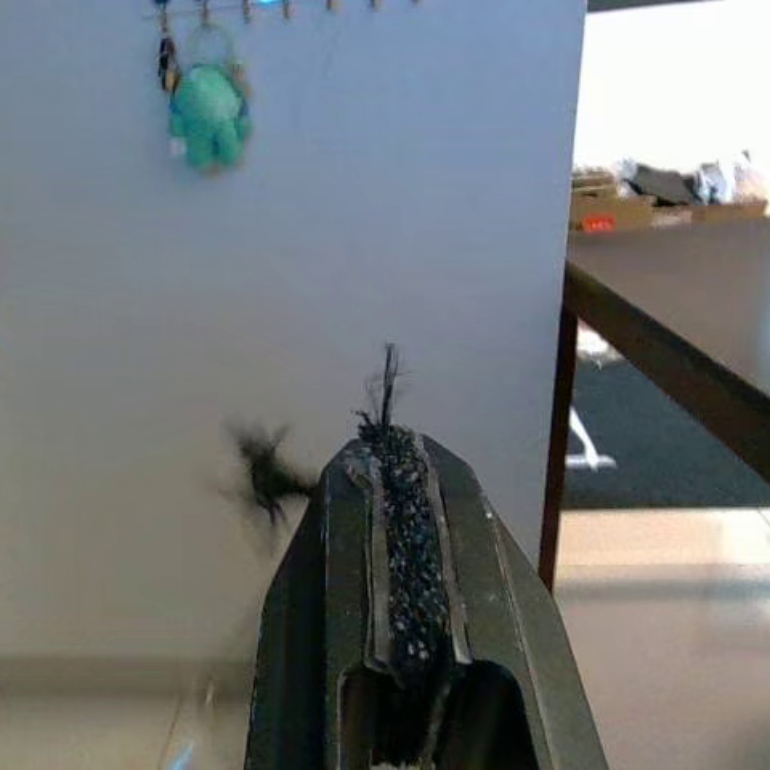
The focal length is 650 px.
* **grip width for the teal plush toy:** 8 centimetres
